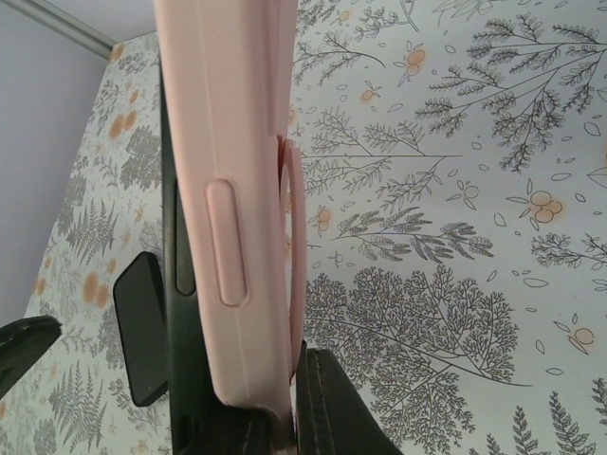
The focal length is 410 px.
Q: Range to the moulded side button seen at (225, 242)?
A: approx. 54 mm
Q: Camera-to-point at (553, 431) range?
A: approx. 196 mm
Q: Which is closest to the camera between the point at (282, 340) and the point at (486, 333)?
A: the point at (282, 340)
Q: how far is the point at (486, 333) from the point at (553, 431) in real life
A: approx. 52 mm
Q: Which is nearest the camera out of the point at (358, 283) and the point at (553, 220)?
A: the point at (553, 220)
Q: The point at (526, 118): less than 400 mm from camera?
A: yep
